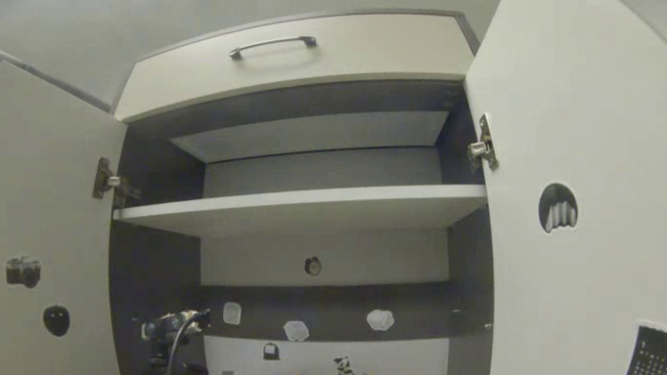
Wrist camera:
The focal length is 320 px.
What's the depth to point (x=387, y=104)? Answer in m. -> 0.401 metres
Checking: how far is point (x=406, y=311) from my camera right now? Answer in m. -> 0.512 metres
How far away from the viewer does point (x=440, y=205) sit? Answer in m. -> 0.349 metres
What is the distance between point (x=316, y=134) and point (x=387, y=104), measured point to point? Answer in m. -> 0.157 metres
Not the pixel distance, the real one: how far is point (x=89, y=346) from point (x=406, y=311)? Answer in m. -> 0.512 metres
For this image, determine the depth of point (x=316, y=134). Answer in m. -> 0.521 metres
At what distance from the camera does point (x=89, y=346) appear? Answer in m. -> 0.241 metres
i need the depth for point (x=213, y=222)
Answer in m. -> 0.422 metres
